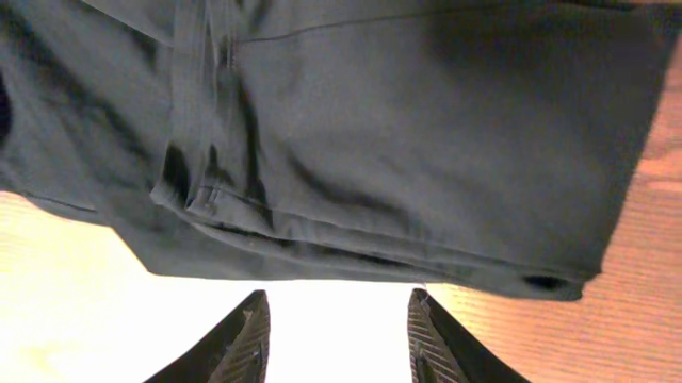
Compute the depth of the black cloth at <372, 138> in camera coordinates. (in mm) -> 199 mm.
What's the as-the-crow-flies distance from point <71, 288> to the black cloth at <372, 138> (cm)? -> 25.2 cm.
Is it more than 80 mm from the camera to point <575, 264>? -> Yes.
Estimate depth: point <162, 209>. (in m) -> 0.225 m.
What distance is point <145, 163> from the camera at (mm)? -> 221 mm.
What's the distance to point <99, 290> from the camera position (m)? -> 0.257 m.
